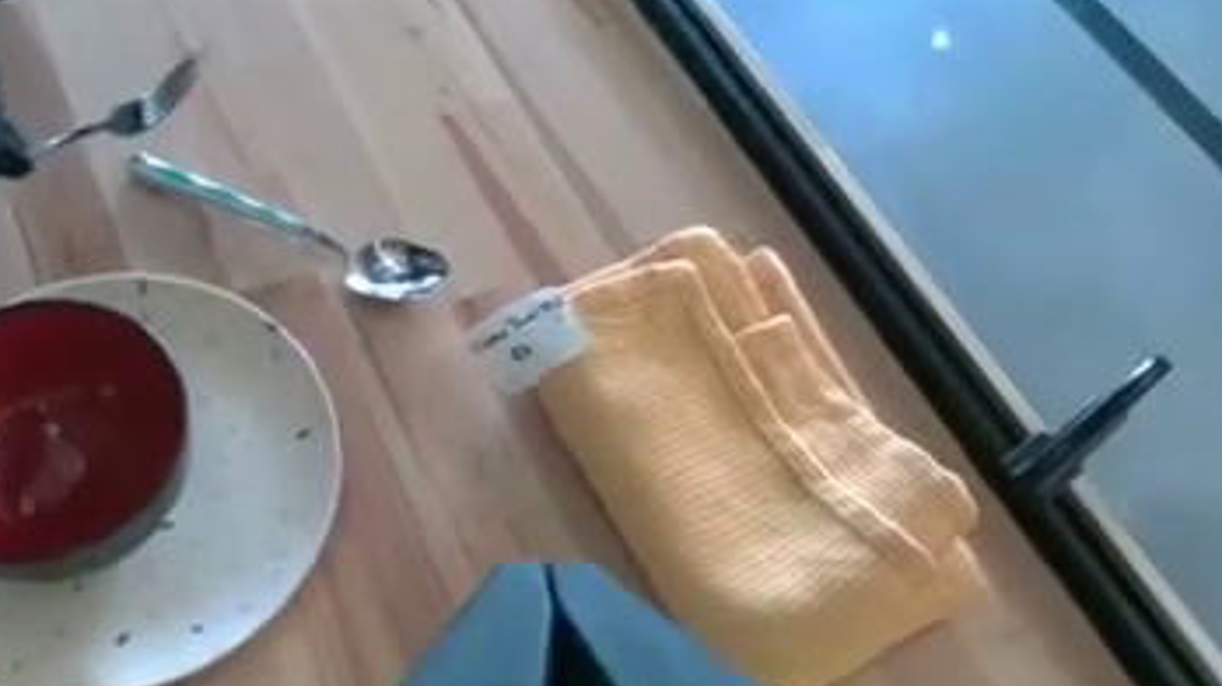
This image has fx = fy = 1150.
[request] Would cropping away the right half of the photo leave the red bowl at column 33, row 425 in it?
[reply] yes
[request] To slide the red bowl at column 33, row 425 away from the centre of the photo, which side of it should you push on, left or right?
[reply] right
